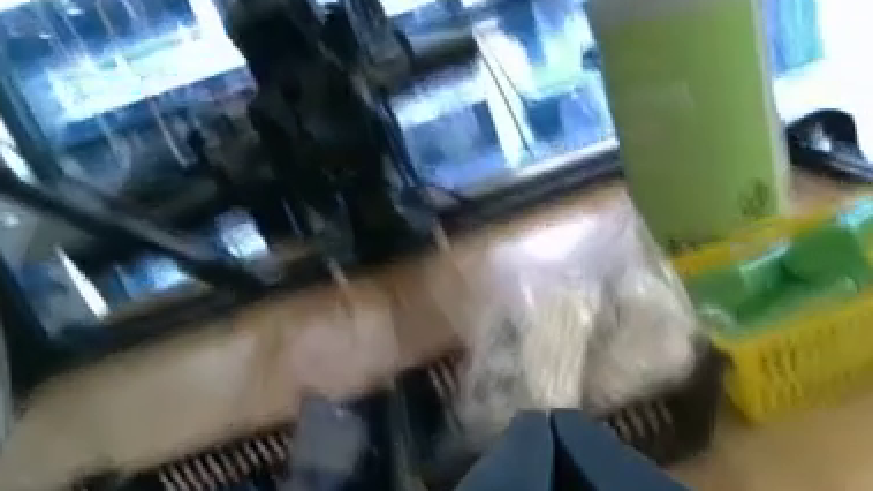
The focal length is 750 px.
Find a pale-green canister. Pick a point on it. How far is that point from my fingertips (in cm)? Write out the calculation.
Where the fingertips would meet: pixel (558, 436), depth ≈ 10.9 cm
Pale-green canister: pixel (692, 88), depth ≈ 44.3 cm
Forward = object depth − fingertip depth = 44.3 − 10.9 = 33.4 cm
Right of the fingertips ≈ 11.1 cm
Down from the fingertips ≈ -14.8 cm
Straight-line distance = √(forward² + right² + down²) = √(33.4² + 11.1² + (-14.8)²) = 38.2 cm
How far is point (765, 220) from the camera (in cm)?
48.3
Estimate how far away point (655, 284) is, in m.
0.350
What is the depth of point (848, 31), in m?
3.442
